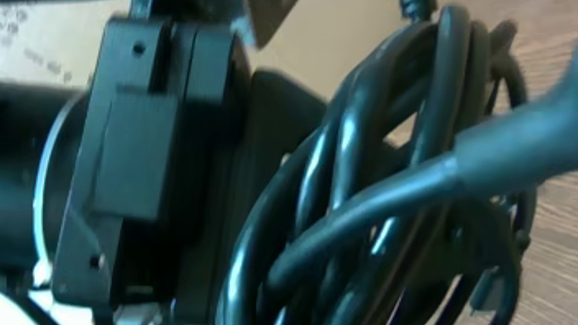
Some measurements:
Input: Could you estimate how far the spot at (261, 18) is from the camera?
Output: 0.164 metres.
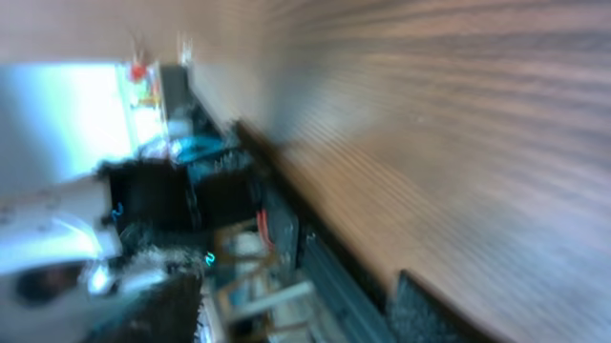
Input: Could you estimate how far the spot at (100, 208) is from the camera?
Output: 0.251 metres.
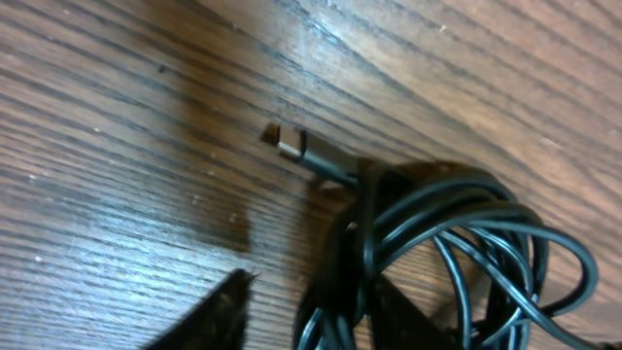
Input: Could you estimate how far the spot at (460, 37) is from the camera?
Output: 0.099 metres.
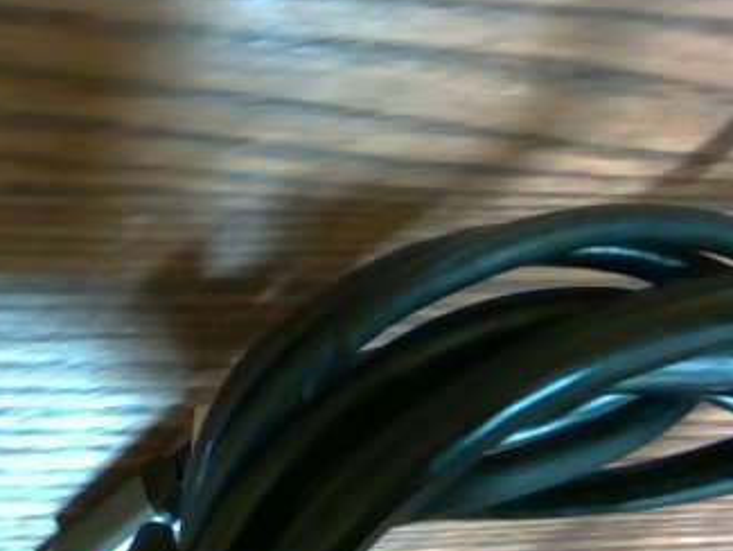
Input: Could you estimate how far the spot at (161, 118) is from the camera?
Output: 0.098 metres.
